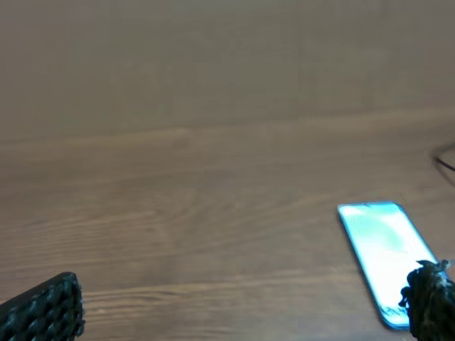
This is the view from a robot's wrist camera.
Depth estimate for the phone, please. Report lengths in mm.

About 338 millimeters

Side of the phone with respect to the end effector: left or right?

Right

